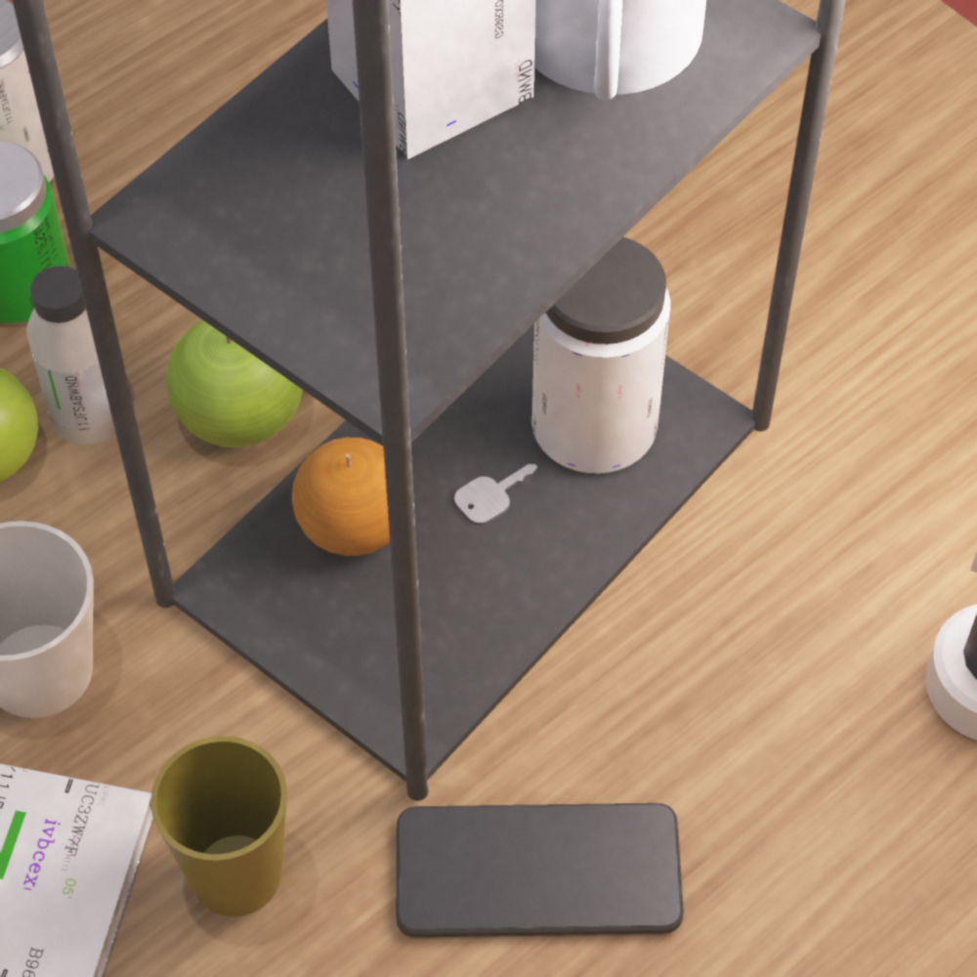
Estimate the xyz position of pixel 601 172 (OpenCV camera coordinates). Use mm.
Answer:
(51, -142, 1031)

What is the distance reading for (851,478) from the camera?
133.1 centimetres

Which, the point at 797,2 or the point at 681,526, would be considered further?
the point at 797,2

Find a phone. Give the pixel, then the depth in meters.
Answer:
[538,870], 1.187 meters

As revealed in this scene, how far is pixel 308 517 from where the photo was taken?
125.7 centimetres

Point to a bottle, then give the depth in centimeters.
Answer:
(67,358), 127.5 centimeters

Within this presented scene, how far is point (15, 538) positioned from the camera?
3.996ft

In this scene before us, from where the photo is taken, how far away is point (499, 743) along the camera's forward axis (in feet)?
4.058

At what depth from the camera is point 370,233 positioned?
0.830 metres

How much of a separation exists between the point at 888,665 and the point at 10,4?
0.646m

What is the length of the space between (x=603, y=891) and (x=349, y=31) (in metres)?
0.457

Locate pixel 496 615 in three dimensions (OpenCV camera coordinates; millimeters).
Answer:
(5, 71, 1271)

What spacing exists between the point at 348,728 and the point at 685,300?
1.167 feet

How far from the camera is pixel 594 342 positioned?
3.996ft

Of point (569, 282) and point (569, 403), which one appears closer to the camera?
point (569, 282)

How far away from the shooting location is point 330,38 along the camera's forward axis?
41.20 inches

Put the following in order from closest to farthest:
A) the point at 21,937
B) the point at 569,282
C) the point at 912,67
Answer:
the point at 569,282, the point at 21,937, the point at 912,67

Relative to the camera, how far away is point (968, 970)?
116.6 centimetres

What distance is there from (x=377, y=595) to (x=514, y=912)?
203 millimetres
